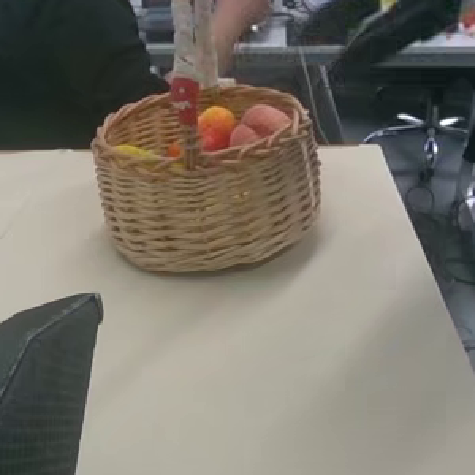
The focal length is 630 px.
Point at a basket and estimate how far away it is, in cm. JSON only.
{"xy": [205, 209], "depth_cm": 49.0}
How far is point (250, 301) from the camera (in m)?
0.483
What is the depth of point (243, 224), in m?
0.503
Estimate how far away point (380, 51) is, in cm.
37.5
